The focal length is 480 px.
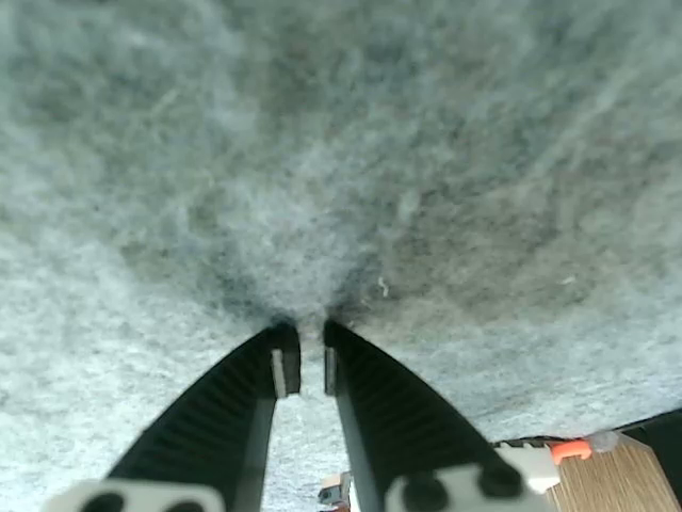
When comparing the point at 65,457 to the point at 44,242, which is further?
the point at 65,457

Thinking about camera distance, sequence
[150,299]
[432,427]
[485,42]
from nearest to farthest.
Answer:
1. [485,42]
2. [432,427]
3. [150,299]

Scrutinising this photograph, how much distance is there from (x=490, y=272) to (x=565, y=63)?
2.46 inches

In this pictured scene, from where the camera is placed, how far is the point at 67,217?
3.63 inches

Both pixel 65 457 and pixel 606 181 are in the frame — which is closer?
pixel 606 181

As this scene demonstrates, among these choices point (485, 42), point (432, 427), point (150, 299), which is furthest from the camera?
point (150, 299)

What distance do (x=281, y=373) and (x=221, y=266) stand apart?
0.109 ft

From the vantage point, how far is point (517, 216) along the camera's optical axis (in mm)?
110

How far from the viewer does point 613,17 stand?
71mm

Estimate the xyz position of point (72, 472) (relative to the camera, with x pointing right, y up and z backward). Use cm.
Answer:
(-13.5, -10.9, -24.5)

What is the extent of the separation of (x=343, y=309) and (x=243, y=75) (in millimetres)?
77

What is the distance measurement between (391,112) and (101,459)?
0.749 ft

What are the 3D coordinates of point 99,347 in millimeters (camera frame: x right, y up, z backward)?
(-68, -25, -137)

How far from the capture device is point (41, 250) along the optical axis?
9.9cm

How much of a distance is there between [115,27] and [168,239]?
46mm

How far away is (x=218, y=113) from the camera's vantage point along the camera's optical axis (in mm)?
78

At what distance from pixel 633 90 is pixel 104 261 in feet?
0.356

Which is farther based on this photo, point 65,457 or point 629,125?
point 65,457

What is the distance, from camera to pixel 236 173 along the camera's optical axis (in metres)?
0.088

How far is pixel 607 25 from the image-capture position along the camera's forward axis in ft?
0.238

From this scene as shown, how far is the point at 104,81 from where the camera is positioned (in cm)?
7.1

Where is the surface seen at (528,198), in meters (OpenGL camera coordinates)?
(0.041, 0.013, -0.105)

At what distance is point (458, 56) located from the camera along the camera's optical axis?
7.4 cm
